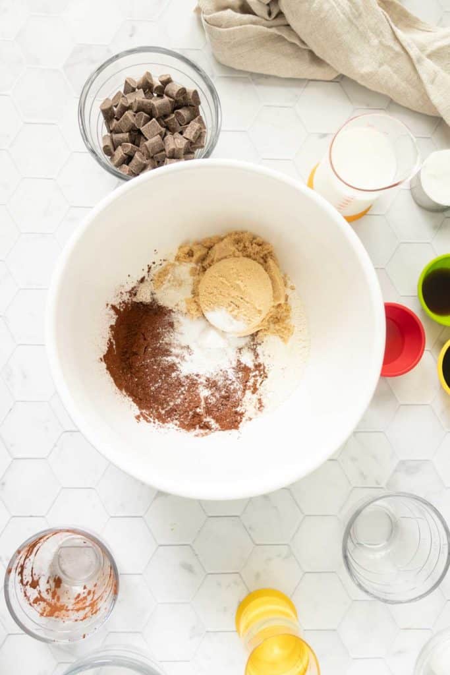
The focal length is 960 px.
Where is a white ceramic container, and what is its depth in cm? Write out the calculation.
Position in the image: (313, 278)
Opposite edges: (103, 200), (333, 451)
Apparent size = sqrt((333 - 103)**2 + (451 - 200)**2) = 340 px
Real size ~ 27.2 cm
Distance = focal length * real size / apparent size = 960 * 27.2 / 340 = 76.8 cm
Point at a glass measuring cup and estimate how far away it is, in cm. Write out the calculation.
Position in the image: (364, 163)
Opposite edges: (327, 199), (406, 126)
Apparent size = sqrt((406 - 327)**2 + (199 - 126)**2) = 108 px
Real size ~ 9.3 cm
Distance = focal length * real size / apparent size = 960 * 9.3 / 108 = 82.7 cm
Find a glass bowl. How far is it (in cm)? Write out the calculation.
Position in the image: (135, 69)
Opposite edges: (78, 106), (212, 83)
Apparent size = sqrt((212 - 78)**2 + (106 - 83)**2) = 136 px
Real size ~ 12.1 cm
Distance = focal length * real size / apparent size = 960 * 12.1 / 136 = 85.4 cm
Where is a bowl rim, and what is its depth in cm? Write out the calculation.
Position in the image: (244, 482)
Opposite edges: (174, 164), (252, 496)
Apparent size = sqrt((252 - 174)**2 + (496 - 164)**2) = 341 px
Real size ~ 26.2 cm
Distance = focal length * real size / apparent size = 960 * 26.2 / 341 = 73.8 cm
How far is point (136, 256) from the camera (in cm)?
80.9
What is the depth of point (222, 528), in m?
0.87
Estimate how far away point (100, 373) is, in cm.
78.2
